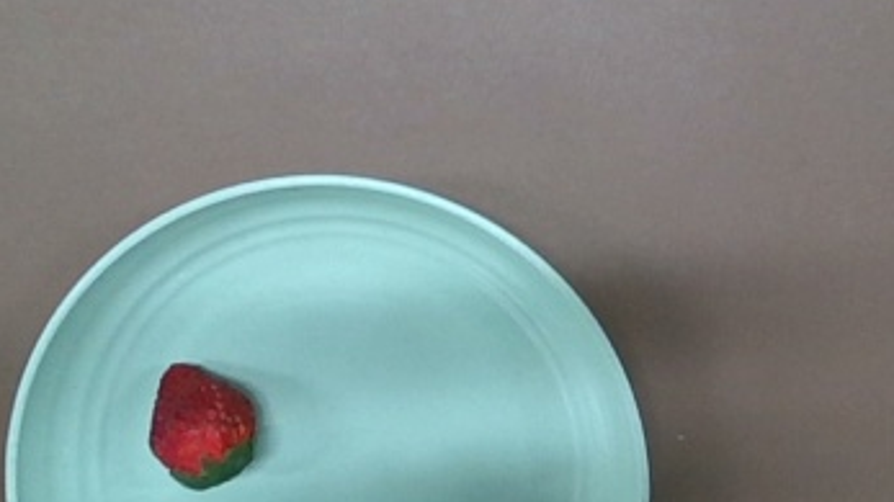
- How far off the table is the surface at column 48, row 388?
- ~2.0 cm
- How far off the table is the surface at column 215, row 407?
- ~2.4 cm
